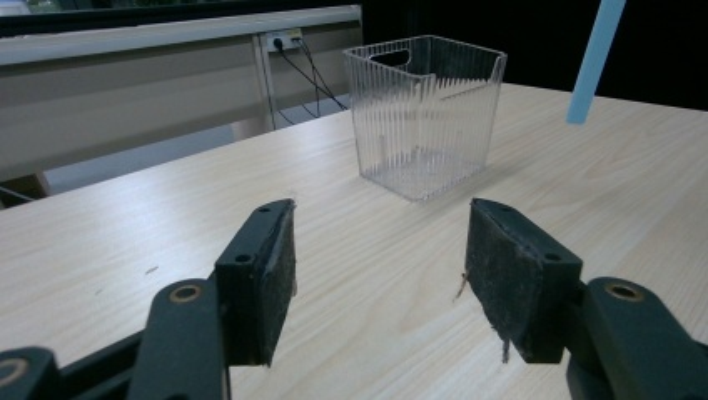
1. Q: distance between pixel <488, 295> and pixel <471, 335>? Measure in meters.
0.111m
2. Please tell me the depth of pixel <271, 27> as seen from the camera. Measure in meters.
1.473m
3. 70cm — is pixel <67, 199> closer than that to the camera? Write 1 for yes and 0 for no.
1
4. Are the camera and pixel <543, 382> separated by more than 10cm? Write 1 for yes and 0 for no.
1
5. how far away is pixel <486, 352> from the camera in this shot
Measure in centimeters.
17.9cm
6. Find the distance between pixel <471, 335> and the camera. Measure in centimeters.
18.8cm
